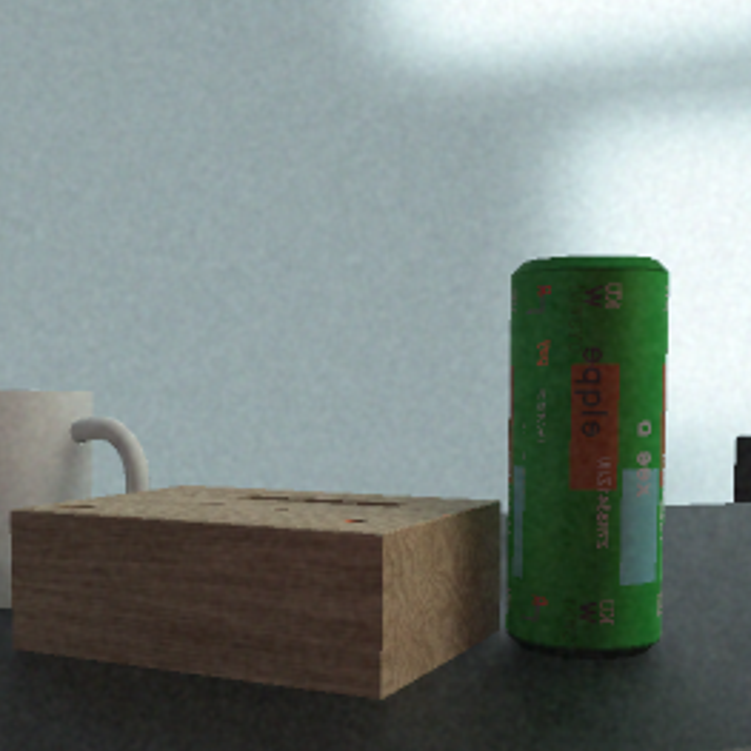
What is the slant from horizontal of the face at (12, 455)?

Around 89 degrees

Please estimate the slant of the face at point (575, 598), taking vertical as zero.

Around 0 degrees

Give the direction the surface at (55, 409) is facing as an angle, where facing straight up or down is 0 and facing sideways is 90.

Around 90 degrees

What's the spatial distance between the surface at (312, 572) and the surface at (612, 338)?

Around 13 centimetres

